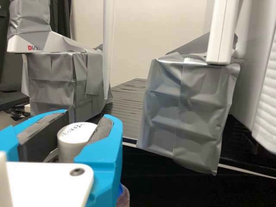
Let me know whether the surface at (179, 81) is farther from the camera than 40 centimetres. nope
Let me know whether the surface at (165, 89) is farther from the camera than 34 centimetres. nope
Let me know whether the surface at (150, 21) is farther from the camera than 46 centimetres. yep
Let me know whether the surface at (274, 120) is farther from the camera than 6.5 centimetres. yep
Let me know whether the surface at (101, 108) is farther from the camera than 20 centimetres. yep
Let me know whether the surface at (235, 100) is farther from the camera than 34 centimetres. nope
